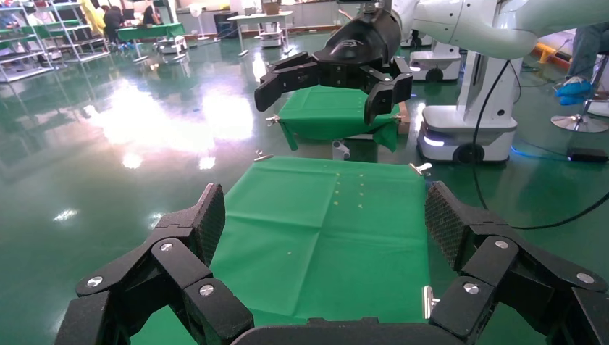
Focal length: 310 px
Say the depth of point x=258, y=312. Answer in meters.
0.511
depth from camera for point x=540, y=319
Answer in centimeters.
10.1
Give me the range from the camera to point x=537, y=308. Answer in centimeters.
10.0
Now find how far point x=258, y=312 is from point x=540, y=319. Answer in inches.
18.7
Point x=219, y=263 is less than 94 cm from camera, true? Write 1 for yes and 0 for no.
1
